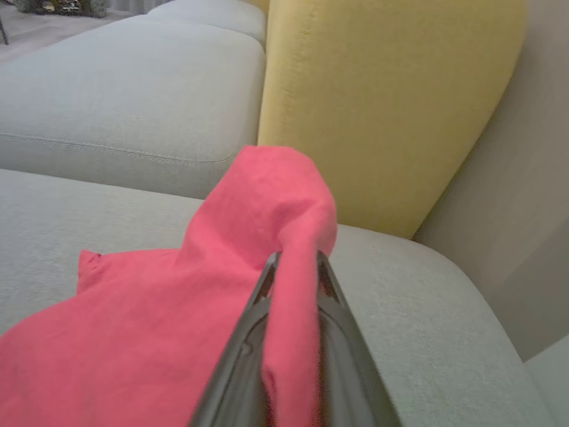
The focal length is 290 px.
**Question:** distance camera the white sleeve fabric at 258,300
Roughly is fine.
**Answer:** I can't tell, because I don't see any white sleeve fabric.

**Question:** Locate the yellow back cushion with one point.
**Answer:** 389,89

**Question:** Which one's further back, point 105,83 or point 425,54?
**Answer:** Point 105,83.

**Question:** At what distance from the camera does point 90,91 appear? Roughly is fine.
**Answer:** Around 21 inches.

